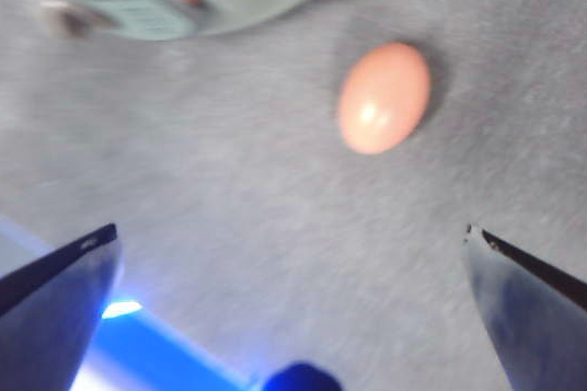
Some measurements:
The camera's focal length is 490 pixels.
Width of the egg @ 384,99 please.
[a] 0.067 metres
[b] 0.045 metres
b
